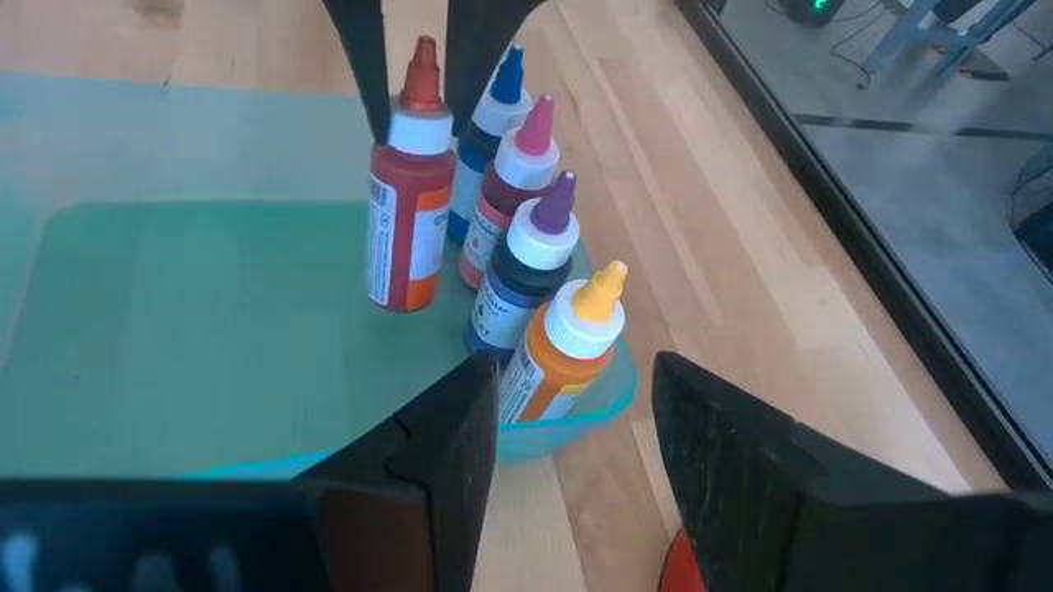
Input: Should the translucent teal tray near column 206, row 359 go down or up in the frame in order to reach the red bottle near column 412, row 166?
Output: up
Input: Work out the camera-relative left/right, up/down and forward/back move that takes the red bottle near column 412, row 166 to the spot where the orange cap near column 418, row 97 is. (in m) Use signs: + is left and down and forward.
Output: -0.004, -0.025, -0.007
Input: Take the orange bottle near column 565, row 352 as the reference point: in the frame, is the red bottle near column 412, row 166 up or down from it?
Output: up
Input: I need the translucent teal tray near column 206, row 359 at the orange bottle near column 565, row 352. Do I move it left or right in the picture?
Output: right
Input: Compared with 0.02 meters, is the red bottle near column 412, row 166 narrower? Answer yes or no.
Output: no
